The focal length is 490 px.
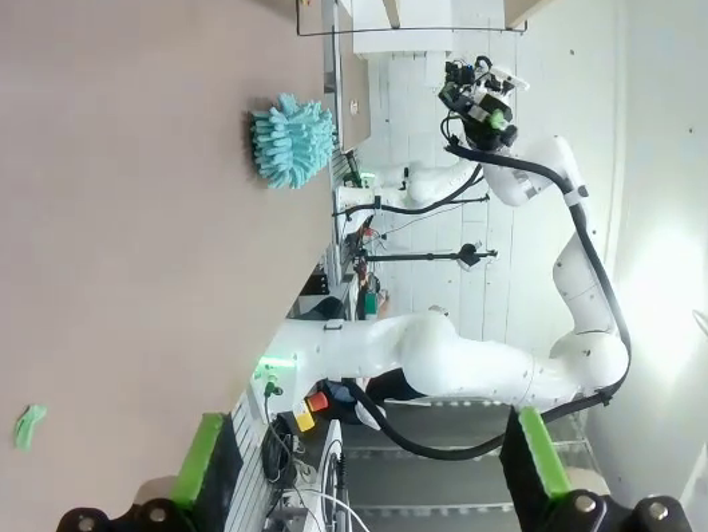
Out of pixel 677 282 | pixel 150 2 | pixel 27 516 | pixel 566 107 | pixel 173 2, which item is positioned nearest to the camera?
pixel 27 516

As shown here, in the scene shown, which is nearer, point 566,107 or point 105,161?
point 105,161

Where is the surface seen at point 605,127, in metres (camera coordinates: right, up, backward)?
(1.888, 1.069, -3.239)

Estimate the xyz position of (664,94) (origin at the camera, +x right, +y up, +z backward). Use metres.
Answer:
(2.098, 1.206, -2.700)

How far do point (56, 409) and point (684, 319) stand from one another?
3.367 m

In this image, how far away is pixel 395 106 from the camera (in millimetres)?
3188

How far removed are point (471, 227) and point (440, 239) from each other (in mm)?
241

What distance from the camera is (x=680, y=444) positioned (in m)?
2.585

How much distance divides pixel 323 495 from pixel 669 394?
9.364 ft

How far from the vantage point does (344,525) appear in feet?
3.756

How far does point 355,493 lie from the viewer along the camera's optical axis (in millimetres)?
3830

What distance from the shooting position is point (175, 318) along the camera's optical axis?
35.3 centimetres

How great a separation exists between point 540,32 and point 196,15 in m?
3.377

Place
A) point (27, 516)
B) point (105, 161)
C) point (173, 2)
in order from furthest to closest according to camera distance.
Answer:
point (173, 2), point (105, 161), point (27, 516)

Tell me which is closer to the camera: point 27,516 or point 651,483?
point 27,516

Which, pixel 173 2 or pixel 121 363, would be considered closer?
pixel 121 363

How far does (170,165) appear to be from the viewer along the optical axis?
345mm

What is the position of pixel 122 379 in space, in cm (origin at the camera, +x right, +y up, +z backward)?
(-14.6, -6.9, -27.6)

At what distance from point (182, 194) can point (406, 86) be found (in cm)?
303.9

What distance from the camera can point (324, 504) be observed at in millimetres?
1062

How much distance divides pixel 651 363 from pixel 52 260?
3.717 metres

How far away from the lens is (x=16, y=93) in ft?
0.595

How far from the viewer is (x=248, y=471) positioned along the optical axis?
840 millimetres
